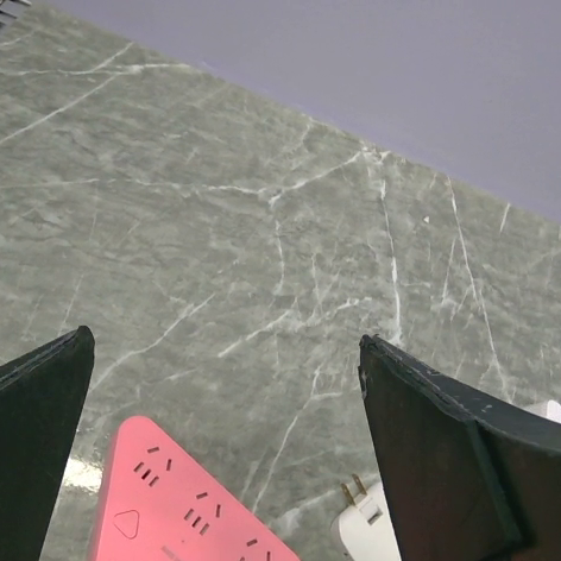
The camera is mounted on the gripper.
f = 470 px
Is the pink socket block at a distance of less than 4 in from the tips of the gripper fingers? no
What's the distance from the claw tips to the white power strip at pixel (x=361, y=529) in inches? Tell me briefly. The distance separating the white power strip at pixel (x=361, y=529) from the fingertips is 9.8 in.
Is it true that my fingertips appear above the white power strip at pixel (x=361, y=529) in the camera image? Yes.
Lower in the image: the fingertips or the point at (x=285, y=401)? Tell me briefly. The point at (x=285, y=401) is lower in the image.
